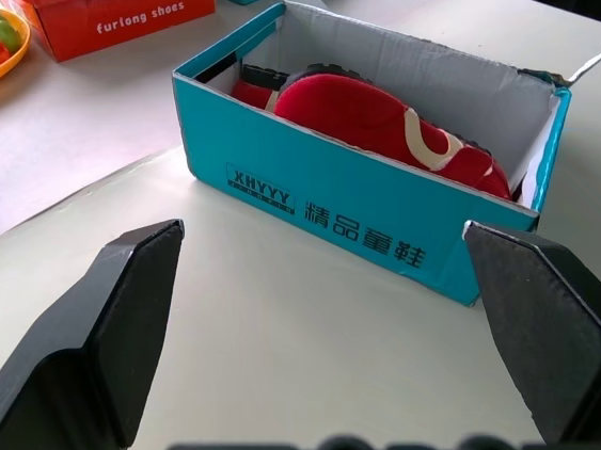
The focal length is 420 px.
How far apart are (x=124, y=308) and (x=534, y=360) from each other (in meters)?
0.072

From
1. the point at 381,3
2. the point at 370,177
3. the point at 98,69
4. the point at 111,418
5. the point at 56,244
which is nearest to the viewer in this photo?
the point at 111,418

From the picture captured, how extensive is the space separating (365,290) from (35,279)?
202 millimetres

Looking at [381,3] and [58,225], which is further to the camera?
[381,3]

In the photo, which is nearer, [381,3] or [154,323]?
[154,323]

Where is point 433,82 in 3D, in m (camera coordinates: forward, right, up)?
(0.302, 0.096, 0.103)

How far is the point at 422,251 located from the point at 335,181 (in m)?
0.063

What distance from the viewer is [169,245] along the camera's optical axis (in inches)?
3.63

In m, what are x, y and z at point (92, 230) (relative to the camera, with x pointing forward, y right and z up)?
(0.279, -0.140, -0.004)

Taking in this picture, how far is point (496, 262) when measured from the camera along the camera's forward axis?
89 millimetres

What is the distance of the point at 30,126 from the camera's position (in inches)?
13.58

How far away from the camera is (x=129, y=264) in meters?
0.073

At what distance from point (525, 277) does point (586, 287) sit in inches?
0.44

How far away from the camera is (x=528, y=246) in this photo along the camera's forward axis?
0.258 ft

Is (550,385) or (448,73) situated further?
(448,73)

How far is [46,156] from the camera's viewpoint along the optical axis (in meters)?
0.323

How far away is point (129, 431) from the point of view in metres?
0.071

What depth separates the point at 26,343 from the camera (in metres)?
0.060

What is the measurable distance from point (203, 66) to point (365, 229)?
149mm

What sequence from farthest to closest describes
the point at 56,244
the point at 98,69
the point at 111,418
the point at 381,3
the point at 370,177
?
the point at 381,3 → the point at 98,69 → the point at 56,244 → the point at 370,177 → the point at 111,418

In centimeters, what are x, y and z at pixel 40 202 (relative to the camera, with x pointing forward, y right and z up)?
(29.3, -18.6, 1.6)

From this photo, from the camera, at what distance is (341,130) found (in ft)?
0.798

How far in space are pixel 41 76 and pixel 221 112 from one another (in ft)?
0.849
